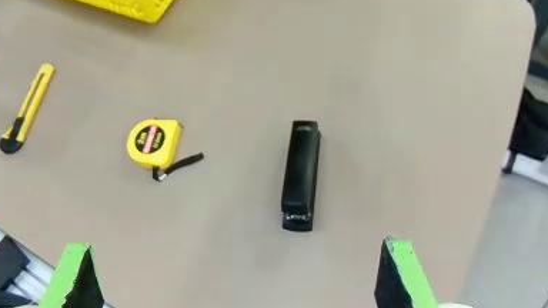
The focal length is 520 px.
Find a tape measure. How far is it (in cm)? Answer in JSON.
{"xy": [154, 139], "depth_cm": 61.5}
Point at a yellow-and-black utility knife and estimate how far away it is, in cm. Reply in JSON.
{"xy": [12, 140], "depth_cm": 66.2}
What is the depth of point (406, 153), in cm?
56.4
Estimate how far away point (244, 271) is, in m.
0.530
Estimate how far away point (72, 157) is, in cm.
64.4
